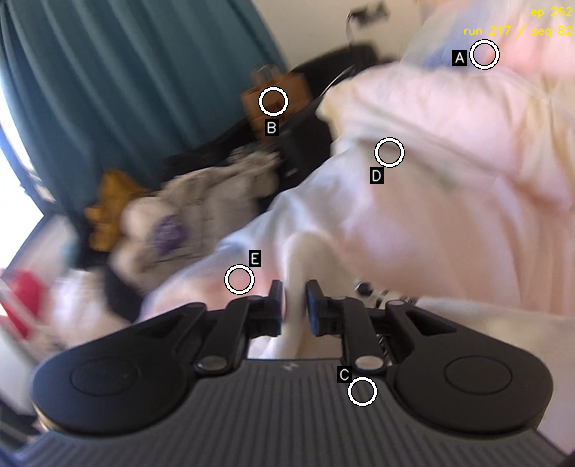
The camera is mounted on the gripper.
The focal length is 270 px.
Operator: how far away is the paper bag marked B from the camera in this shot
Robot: I'd estimate 110.9 cm.
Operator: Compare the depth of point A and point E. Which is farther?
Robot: Point A, by depth.
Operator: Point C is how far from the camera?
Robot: 4.6 cm or so.
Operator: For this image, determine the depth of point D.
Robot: Roughly 30.4 cm from the viewpoint.
